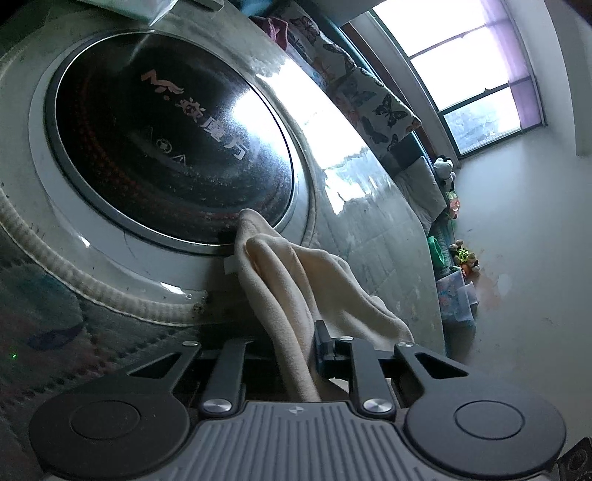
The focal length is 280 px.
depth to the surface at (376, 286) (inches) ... 13.0
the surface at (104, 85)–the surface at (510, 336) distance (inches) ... 95.8
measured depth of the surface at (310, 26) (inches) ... 46.8
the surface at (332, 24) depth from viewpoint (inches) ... 49.6
